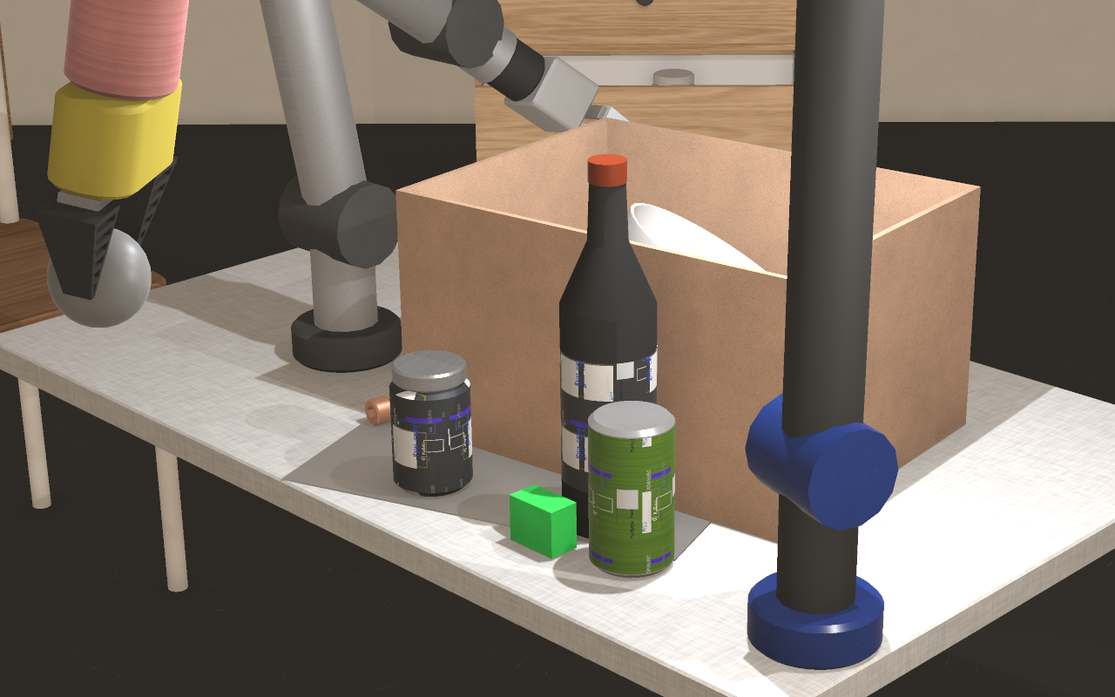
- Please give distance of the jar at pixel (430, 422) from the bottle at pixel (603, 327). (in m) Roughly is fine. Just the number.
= 0.2
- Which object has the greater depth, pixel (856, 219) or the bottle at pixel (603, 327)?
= bottle at pixel (603, 327)
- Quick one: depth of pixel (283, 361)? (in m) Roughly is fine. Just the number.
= 2.0
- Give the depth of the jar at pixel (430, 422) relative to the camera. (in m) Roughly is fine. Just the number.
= 1.7
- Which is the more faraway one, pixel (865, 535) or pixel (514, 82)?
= pixel (514, 82)
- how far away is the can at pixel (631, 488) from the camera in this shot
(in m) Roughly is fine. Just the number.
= 1.5
